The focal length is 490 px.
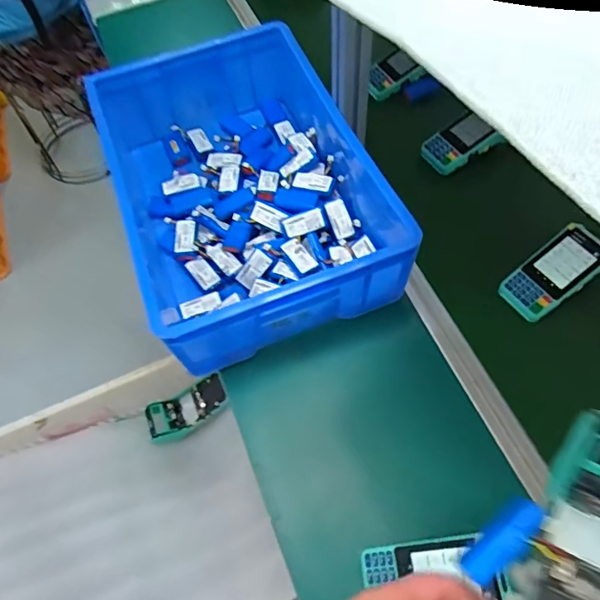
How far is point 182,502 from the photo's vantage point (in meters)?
0.91

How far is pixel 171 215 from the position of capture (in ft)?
2.65

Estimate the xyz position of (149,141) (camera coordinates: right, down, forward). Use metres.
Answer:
(-0.291, -0.305, 0.954)

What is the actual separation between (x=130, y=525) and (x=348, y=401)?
49.0cm

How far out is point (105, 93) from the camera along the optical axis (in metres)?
0.83

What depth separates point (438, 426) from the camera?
0.66 metres

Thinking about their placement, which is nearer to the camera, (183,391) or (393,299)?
(393,299)

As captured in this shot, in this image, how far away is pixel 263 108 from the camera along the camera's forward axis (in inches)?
38.79

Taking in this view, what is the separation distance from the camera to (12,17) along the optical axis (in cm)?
151.5

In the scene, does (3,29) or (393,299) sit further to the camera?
(3,29)

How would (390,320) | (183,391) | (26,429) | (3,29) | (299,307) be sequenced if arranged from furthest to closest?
(3,29) → (183,391) → (26,429) → (390,320) → (299,307)

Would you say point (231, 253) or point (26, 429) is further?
point (26, 429)

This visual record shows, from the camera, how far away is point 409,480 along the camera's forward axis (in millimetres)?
633

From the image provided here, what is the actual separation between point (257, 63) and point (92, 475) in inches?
31.91

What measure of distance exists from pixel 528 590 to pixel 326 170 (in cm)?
66.0

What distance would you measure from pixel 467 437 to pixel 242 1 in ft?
3.64

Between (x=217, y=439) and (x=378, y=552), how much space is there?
1.567 feet

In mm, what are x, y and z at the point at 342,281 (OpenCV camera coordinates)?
(53, -23, 615)

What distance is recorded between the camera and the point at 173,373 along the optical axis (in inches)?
38.53

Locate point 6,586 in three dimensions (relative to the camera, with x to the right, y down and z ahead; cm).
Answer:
(-48.2, 47.0, 81.1)

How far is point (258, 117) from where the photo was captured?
1.00 m

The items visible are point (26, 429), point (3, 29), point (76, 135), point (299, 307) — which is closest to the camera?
point (299, 307)

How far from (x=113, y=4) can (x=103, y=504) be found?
1.22 metres
